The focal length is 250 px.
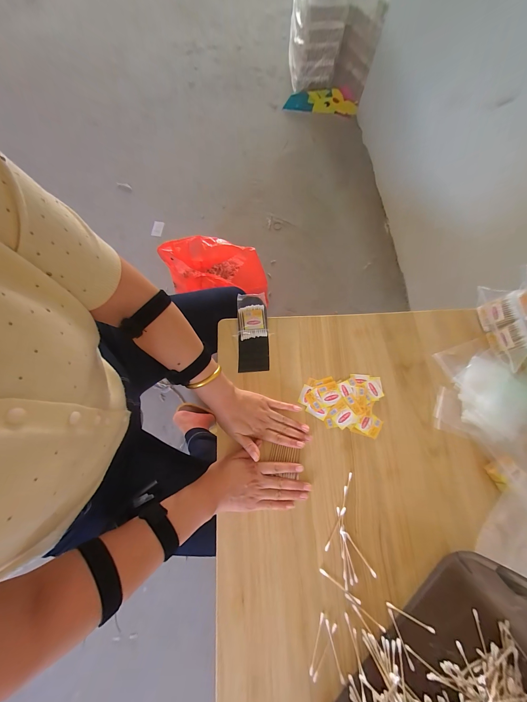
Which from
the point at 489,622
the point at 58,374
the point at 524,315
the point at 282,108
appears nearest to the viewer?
the point at 58,374

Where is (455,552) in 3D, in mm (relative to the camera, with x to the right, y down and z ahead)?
(302, 318, 399)

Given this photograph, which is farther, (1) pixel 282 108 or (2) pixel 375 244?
(1) pixel 282 108

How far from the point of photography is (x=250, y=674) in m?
0.359

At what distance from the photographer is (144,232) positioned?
1.316m

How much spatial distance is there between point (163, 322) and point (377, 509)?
45.8 cm

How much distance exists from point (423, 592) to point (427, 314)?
19.47 inches

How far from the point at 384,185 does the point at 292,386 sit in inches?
55.52

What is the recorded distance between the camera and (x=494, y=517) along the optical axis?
0.415m

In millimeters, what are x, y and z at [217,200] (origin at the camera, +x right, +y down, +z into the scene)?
(-243, -793, 1332)

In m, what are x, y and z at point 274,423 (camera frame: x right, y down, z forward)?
(0.020, 0.133, 0.458)

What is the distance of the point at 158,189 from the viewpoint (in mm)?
1334

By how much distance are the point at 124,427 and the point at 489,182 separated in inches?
58.87

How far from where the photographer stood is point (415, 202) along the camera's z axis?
4.062 ft

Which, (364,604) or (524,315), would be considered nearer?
(364,604)

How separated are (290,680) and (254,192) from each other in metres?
1.652

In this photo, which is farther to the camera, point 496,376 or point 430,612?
point 496,376

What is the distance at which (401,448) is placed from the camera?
0.458 m

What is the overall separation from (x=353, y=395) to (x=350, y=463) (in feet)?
0.398

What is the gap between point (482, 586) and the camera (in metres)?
0.382

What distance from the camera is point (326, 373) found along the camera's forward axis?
20.05 inches

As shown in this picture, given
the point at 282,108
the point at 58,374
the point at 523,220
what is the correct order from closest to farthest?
the point at 58,374
the point at 523,220
the point at 282,108

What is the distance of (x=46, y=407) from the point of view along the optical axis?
19.1cm
